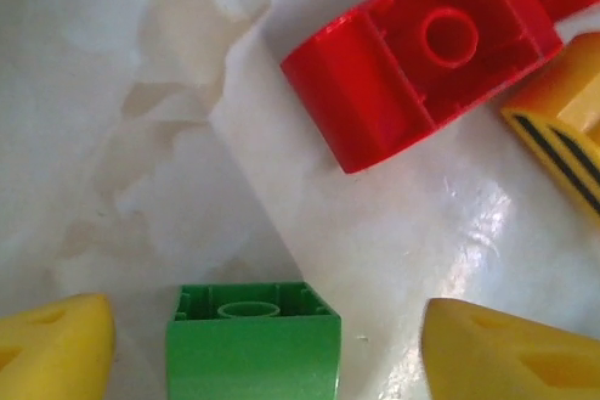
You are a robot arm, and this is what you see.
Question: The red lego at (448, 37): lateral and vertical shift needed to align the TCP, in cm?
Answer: 4.1 cm right; 4.7 cm up

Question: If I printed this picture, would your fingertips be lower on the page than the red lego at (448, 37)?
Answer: yes

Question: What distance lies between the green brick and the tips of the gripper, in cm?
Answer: 0.9 cm

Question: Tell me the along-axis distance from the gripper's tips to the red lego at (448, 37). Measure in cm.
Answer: 3.8 cm

